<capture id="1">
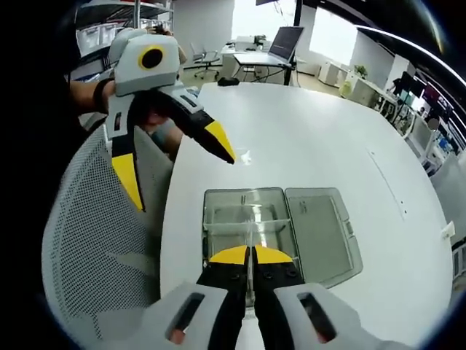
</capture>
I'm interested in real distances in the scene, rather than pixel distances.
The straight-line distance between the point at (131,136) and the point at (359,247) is 14.8 inches.
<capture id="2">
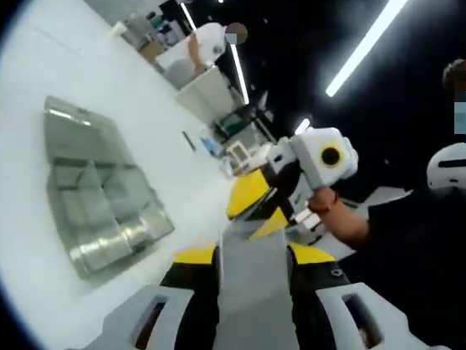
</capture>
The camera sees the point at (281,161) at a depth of 7.5 inches.
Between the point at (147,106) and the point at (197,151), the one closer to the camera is the point at (147,106).
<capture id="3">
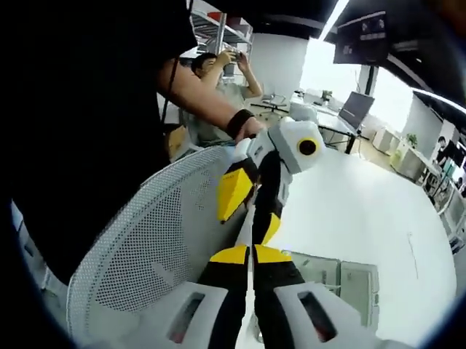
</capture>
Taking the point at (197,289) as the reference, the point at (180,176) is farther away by 6.4 inches.
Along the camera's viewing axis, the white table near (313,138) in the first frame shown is 15.6 inches out.
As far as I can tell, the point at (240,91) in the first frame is 22.4 inches from the camera.
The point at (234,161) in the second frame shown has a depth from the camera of 54.8 inches.
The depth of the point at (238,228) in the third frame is 12.9 inches.
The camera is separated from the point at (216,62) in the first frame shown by 134.8 inches.
